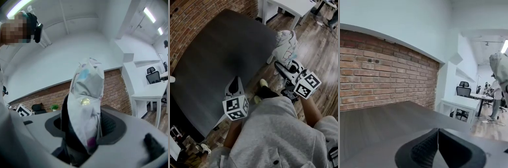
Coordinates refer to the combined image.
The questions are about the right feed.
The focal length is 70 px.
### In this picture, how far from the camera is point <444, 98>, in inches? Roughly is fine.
55 in

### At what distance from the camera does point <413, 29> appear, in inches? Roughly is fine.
31 in

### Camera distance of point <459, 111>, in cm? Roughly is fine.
224 cm

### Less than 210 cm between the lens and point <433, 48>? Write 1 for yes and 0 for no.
1

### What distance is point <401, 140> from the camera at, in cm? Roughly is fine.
32 cm

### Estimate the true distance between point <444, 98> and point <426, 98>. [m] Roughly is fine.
0.38 m

